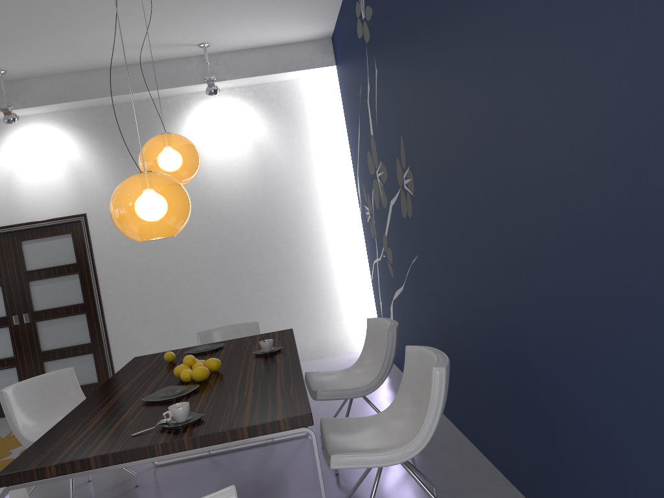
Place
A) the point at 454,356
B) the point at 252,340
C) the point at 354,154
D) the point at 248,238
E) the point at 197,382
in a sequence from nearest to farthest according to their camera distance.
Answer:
the point at 197,382 → the point at 454,356 → the point at 252,340 → the point at 354,154 → the point at 248,238

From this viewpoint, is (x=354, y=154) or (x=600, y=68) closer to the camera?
(x=600, y=68)

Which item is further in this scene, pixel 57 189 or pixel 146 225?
pixel 57 189

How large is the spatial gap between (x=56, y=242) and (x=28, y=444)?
3.38 m

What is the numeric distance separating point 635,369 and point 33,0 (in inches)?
183

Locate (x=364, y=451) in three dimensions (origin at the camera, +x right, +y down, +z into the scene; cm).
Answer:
(14, 86, 245)

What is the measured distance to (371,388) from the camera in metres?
3.44

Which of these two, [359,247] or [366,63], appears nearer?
[366,63]

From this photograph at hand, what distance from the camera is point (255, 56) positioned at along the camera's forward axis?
20.3 ft

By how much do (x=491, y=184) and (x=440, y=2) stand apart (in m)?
0.97

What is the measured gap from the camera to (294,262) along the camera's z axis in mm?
6574

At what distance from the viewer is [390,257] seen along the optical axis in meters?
5.11

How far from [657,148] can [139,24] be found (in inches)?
187

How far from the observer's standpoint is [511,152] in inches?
90.5

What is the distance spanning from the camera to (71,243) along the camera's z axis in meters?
6.35

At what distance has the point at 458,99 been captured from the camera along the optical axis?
2.79 metres

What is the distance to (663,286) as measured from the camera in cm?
153

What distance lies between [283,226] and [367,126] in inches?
74.4

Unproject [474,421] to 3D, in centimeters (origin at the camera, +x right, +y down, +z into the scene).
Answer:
(85, 102, 341)

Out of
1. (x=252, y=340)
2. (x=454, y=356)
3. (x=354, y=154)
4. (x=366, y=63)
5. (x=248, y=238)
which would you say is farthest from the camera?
(x=248, y=238)

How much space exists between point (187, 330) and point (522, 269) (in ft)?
15.8

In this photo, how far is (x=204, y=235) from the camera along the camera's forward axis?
254 inches

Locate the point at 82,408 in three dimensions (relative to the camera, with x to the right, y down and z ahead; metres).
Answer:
(-1.21, 0.77, 2.79)
